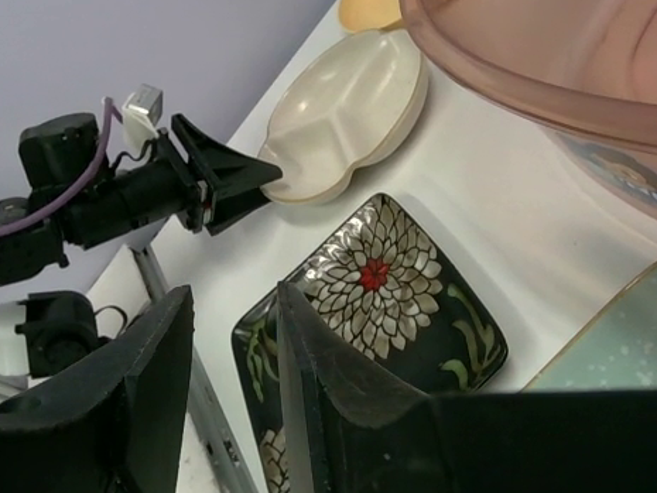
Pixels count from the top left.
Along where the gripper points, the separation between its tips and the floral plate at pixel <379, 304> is 142 mm.
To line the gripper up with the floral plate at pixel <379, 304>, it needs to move 100 mm to the right.
